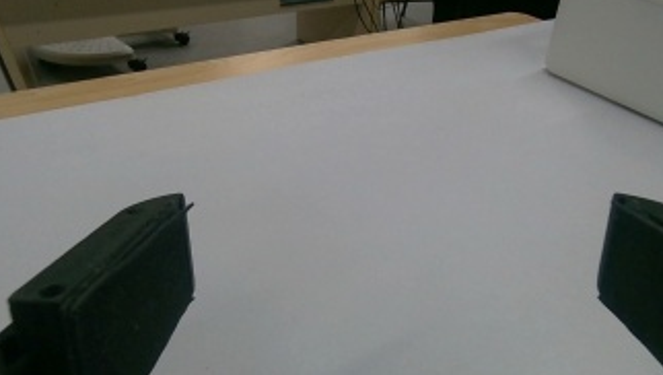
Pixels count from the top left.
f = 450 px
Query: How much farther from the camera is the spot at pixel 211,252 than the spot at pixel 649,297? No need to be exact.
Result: Something like 6 inches.
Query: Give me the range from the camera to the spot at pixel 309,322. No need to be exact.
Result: Somewhere near 8 inches.
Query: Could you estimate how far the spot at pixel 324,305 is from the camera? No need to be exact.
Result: Depth: 8 inches.
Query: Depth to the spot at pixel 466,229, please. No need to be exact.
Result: That's 10 inches.
